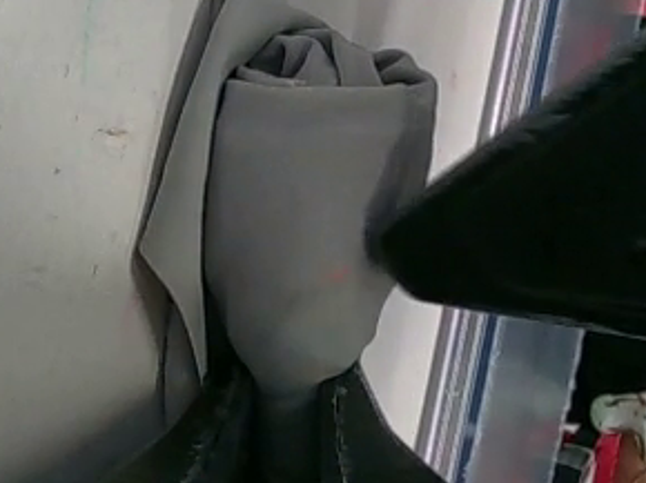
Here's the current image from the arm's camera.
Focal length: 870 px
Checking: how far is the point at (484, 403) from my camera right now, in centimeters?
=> approximately 38.4 centimeters
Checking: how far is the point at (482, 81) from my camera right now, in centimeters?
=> approximately 30.6 centimeters
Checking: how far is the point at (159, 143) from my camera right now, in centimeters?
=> approximately 12.2 centimeters
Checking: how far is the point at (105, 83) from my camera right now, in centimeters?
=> approximately 10.8 centimeters
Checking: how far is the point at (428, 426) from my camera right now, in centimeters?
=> approximately 31.1 centimeters
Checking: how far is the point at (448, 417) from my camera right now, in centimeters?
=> approximately 33.5 centimeters
